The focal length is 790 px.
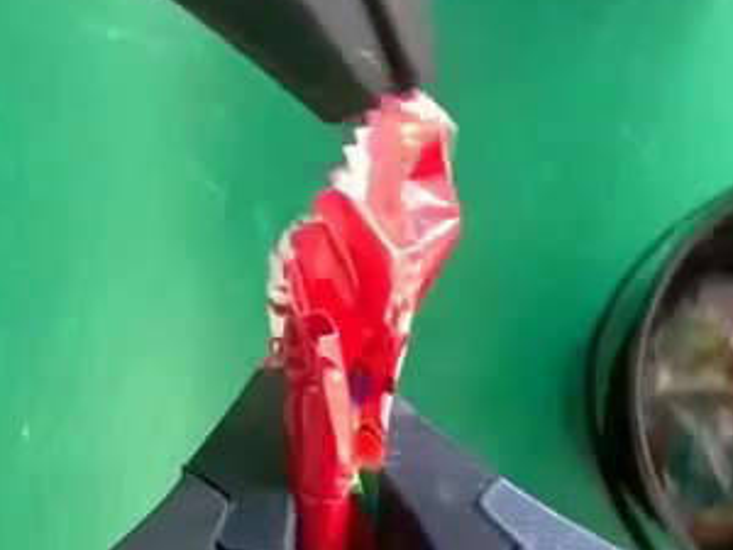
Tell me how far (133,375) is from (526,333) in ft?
0.577

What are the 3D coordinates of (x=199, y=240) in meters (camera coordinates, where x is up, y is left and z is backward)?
(0.016, 0.077, -0.359)

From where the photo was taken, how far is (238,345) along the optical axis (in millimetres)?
353

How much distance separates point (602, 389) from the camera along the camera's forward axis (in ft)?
0.912

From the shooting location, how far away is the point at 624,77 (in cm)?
38.8

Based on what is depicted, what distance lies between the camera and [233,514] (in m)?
0.067

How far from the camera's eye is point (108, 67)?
370mm

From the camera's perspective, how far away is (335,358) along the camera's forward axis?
0.083 meters

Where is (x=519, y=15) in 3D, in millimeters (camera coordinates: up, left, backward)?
(122, -71, -390)

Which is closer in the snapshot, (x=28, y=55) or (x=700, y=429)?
(x=700, y=429)

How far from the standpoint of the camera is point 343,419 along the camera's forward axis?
0.080 m

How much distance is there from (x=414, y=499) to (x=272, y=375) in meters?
0.034

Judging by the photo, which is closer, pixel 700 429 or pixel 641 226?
pixel 700 429

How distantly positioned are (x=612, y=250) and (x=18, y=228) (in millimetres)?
271

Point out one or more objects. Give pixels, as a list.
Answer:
- red-wrapped candy [343,348]

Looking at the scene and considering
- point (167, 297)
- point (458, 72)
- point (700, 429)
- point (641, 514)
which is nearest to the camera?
point (641, 514)

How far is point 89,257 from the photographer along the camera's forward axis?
0.354 meters
